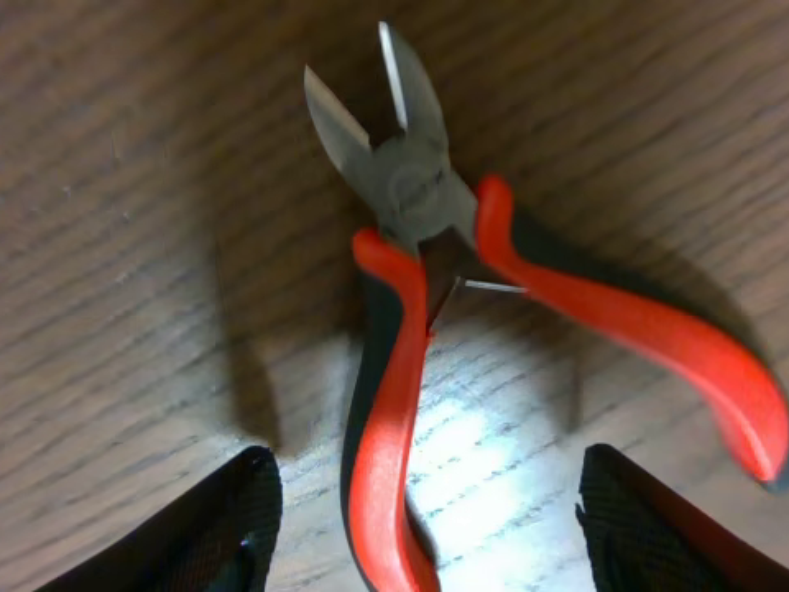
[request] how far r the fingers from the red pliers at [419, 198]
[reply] About 5.2 centimeters straight-line.
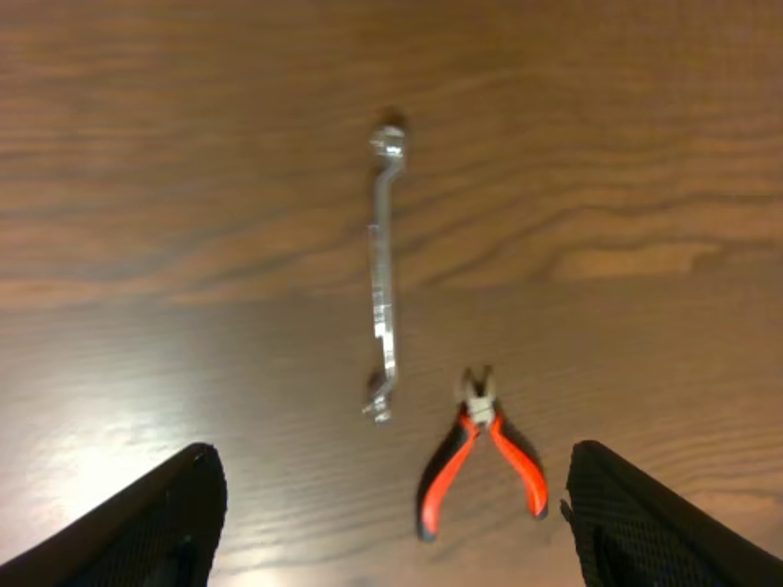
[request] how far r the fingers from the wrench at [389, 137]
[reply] About 22.6 centimeters straight-line.
